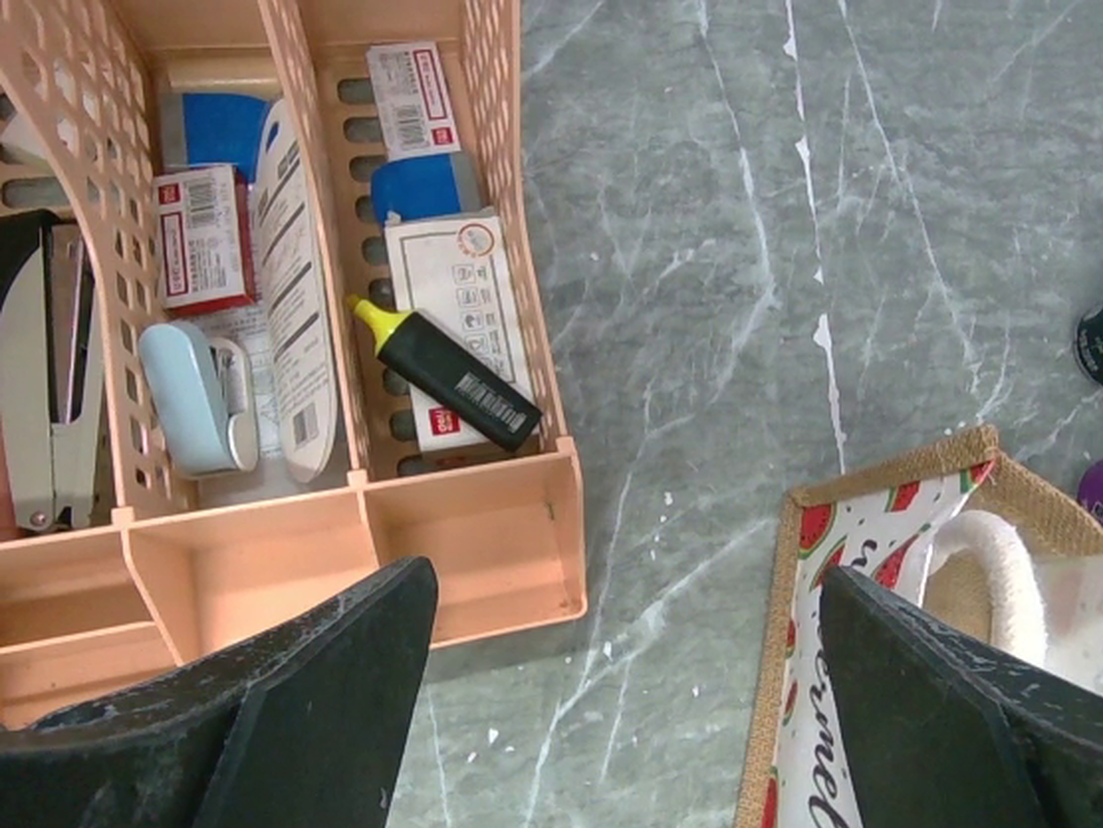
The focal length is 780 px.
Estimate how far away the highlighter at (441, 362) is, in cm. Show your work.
True span: about 2.5 cm
Edge pixels: (421, 390), (456, 344)
Apparent span = sqrt((456 - 421)^2 + (390 - 344)^2) = 58 px
Depth = focal length * true span / apparent span = 780 * 2.5 / 58 = 33.6 cm
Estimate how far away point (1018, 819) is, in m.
0.072
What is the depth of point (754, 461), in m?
0.419
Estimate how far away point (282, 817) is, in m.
0.086
